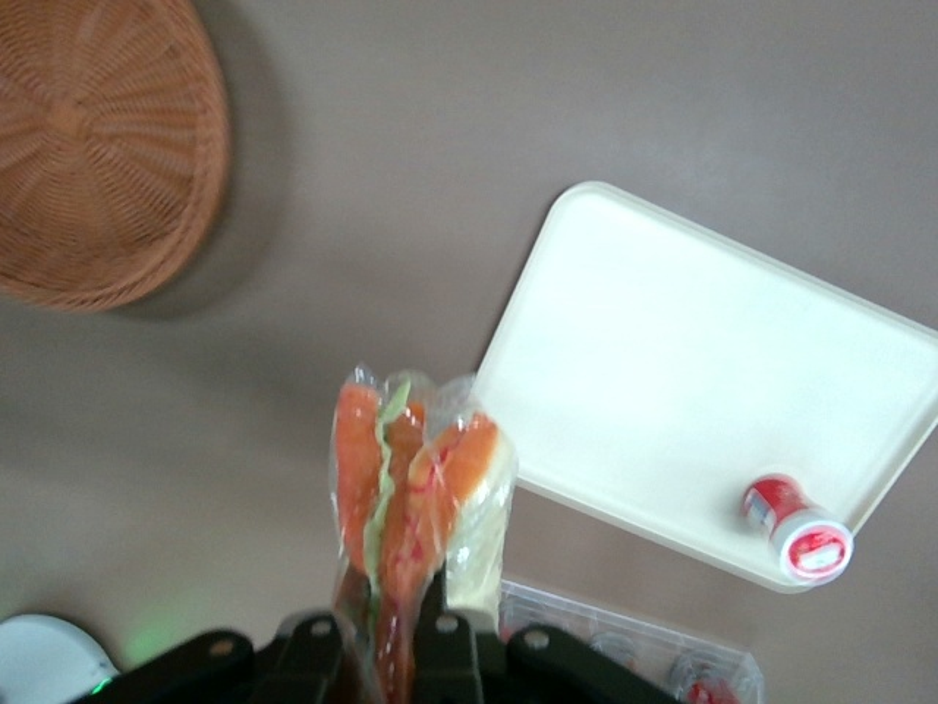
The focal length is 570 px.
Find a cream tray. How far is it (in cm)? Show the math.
Position in the image: (689, 382)
Edges: (506, 309), (895, 483)
Span in the image = √((895 - 506)² + (483 - 309)²) = 426 px
Physical span ≈ 38.5 cm
Distance from the camera = focal length · physical span / span in the image = 570 · 38.5 / 426 = 51.5 cm
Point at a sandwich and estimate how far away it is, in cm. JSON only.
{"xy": [419, 486], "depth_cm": 16.7}
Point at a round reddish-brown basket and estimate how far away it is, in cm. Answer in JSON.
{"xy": [88, 145], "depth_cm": 46.1}
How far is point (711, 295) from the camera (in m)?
0.474
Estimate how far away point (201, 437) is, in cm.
54.7
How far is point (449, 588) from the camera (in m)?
0.152
